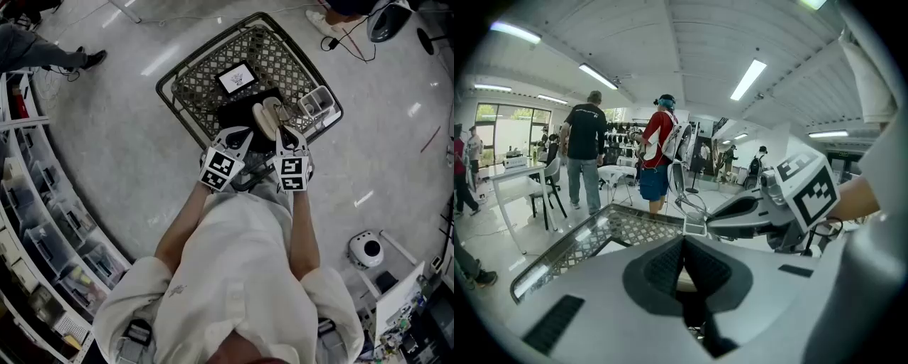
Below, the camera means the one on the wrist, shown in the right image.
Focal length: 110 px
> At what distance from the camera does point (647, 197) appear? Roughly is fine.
About 119 cm.
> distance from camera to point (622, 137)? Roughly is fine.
About 309 cm.
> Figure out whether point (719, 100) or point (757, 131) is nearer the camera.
Point (719, 100).
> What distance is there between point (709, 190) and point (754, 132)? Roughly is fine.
About 337 cm.
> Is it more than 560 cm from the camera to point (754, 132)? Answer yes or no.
No.
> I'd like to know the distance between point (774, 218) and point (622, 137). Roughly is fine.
About 391 cm.
